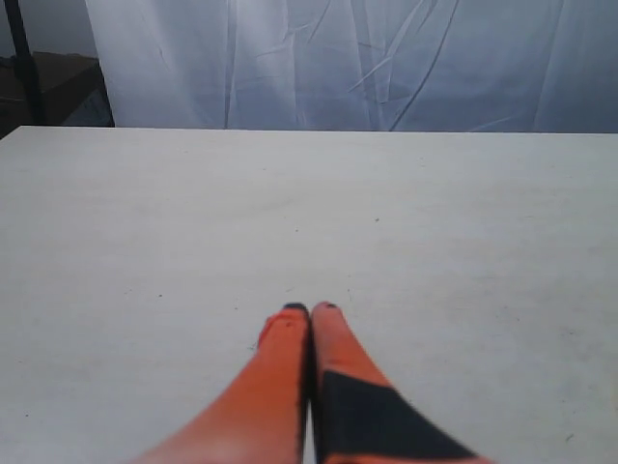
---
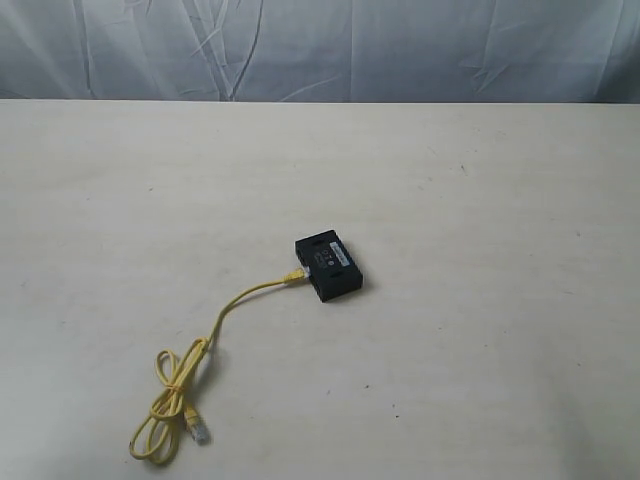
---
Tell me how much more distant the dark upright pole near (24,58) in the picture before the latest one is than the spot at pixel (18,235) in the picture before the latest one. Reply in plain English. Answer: Along the optical axis, the dark upright pole near (24,58) in the picture before the latest one is offset behind the spot at pixel (18,235) in the picture before the latest one by 28.4 centimetres.
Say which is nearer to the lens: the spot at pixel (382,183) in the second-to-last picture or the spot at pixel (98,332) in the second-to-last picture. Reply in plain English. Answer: In the comparison between the spot at pixel (382,183) in the second-to-last picture and the spot at pixel (98,332) in the second-to-last picture, the closer to the camera is the spot at pixel (98,332) in the second-to-last picture.
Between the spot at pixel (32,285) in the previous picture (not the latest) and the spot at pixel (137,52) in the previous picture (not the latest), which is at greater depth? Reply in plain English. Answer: Between the spot at pixel (32,285) in the previous picture (not the latest) and the spot at pixel (137,52) in the previous picture (not the latest), the more distant from the lens is the spot at pixel (137,52) in the previous picture (not the latest).
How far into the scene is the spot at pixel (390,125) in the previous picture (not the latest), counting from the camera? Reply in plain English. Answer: The camera is separated from the spot at pixel (390,125) in the previous picture (not the latest) by 82.8 centimetres.
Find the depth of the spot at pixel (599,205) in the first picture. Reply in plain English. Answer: Seen from the camera, the spot at pixel (599,205) in the first picture lies at a depth of 51.4 centimetres.
